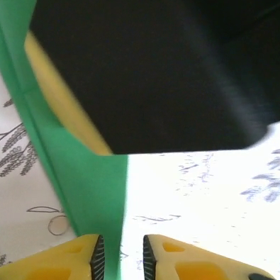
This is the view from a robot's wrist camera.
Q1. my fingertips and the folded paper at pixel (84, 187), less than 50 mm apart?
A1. Yes.

